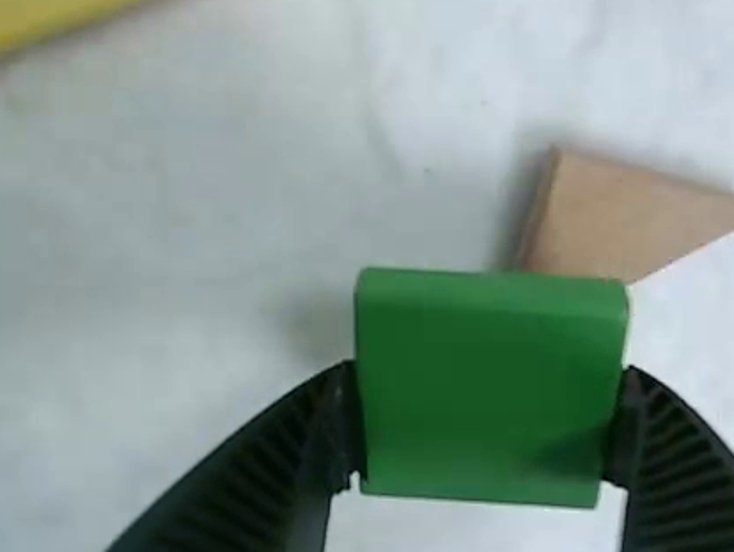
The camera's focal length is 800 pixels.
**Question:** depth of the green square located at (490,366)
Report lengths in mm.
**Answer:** Roughly 111 millimeters.

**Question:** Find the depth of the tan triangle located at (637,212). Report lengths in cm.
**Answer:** Roughly 12.0 centimeters.

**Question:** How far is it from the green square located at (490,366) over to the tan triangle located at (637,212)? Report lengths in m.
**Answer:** Roughly 0.034 meters.

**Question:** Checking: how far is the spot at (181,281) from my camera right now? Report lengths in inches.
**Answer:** Roughly 5.5 inches.

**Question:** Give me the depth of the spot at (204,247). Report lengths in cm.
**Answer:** Roughly 13.7 centimeters.

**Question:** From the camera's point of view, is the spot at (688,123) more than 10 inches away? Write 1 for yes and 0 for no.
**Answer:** 0

